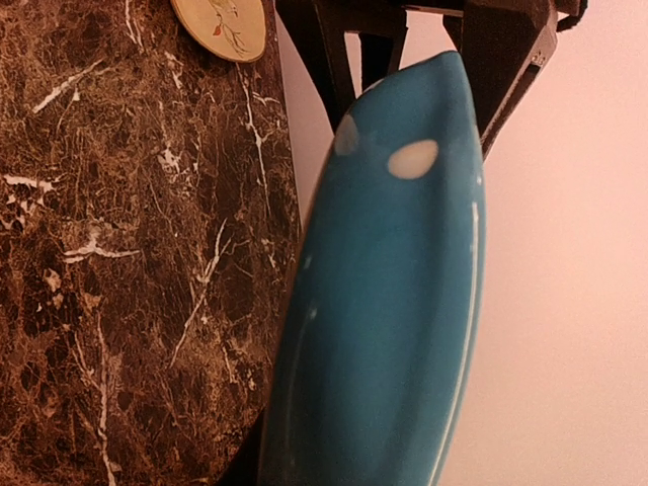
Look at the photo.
Q: Tell me whether the surface at column 542, row 120 is closer to the camera than the surface at column 56, row 418. Return a boolean.
A: False
Q: Tell me whether the surface at column 560, row 55 is closer to the camera than the surface at column 532, row 451. Return a boolean.
A: True
Q: Tell me whether the surface at column 549, row 280 is closer to the camera than the surface at column 318, row 227. Return a boolean.
A: False
Q: How much is the distance from the surface at column 56, row 418 to the surface at column 560, row 55 (cm)? No need to be exact. Reply in plain English.
A: Looks like 69 centimetres.
Q: How much is the distance from the surface at column 76, row 346 to the surface at column 549, row 280 (cm)? No need to be exact. Reply in plain English.
A: Roughly 54 centimetres in a straight line.
Q: If you stretched a string from the surface at column 318, row 227 straight to the surface at column 542, row 120, how long would it be (cm)? No need to be exact. Reply in plain English.
A: Around 48 centimetres.
Q: is the surface at column 76, row 346 further away than 48 centimetres from cam
Return a boolean.
A: False
